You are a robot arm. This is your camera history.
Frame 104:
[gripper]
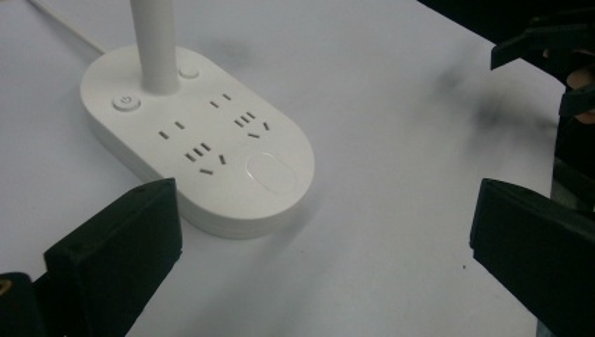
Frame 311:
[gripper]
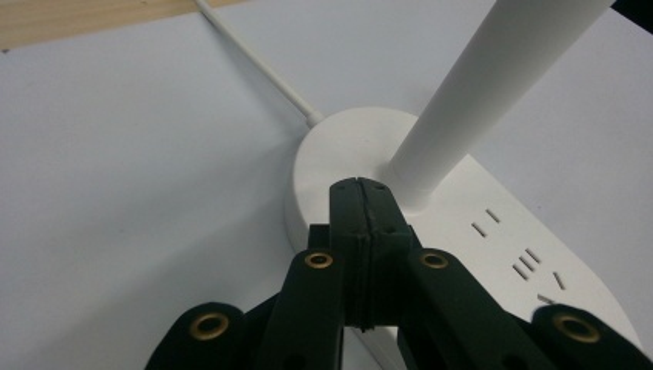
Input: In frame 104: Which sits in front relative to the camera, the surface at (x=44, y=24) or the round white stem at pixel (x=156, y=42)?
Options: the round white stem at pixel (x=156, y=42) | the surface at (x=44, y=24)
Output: the round white stem at pixel (x=156, y=42)
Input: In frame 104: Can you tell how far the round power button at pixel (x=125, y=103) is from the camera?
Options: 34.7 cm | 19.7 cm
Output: 19.7 cm
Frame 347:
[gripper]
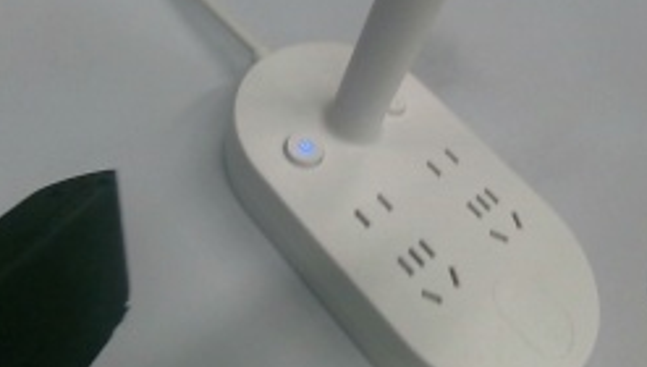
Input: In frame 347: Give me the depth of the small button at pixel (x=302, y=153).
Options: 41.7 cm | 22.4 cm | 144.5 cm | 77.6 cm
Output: 22.4 cm
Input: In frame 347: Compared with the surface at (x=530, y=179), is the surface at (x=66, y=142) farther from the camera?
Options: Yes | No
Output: No
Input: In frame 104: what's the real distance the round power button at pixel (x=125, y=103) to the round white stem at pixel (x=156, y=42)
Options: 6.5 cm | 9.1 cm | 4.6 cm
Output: 4.6 cm
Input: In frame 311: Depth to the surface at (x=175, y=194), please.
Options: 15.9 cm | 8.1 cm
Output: 15.9 cm
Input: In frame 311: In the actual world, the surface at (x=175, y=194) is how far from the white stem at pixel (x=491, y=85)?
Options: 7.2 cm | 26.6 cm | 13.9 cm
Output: 13.9 cm
